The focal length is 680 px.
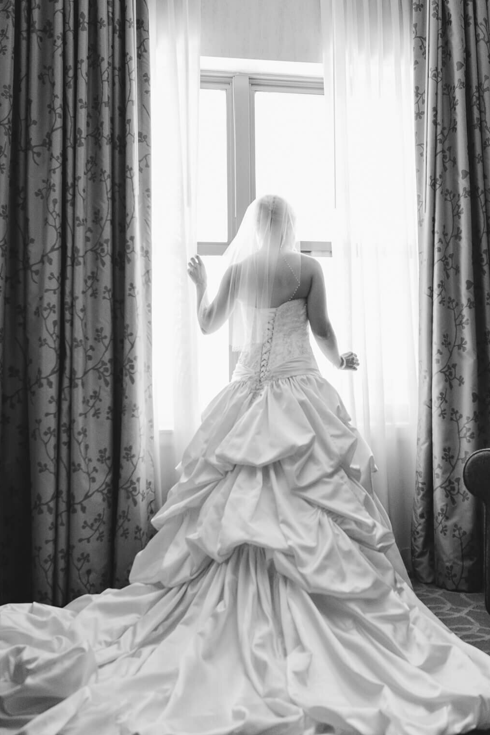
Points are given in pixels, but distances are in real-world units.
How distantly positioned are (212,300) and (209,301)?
0.37ft

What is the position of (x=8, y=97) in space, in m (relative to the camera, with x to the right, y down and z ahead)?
(-0.95, -1.09, 2.77)

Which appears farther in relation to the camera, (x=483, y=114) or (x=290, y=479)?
(x=483, y=114)

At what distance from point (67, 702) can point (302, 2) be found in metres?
3.11

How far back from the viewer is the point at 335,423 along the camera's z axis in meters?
2.27

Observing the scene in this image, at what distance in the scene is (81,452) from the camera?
2762 millimetres

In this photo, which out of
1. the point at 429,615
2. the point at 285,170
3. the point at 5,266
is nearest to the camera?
the point at 429,615

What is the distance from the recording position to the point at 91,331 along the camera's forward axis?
2.83 metres

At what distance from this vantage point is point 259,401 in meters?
2.31

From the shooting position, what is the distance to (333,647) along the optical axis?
1.79m

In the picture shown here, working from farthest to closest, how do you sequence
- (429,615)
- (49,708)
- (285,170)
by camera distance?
1. (285,170)
2. (429,615)
3. (49,708)

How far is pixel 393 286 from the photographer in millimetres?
3250

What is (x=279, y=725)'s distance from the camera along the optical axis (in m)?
1.55

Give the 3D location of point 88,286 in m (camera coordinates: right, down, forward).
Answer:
(-0.65, -0.34, 2.84)

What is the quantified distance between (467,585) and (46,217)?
7.75 feet

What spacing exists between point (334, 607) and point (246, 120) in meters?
2.40

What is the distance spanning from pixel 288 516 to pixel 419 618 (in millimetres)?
491

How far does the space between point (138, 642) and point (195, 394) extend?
1.27 m

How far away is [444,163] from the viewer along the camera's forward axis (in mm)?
3107

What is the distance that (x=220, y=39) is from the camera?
10.5 ft

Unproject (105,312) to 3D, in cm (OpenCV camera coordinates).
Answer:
(-58, -23, 283)

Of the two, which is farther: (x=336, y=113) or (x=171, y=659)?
(x=336, y=113)
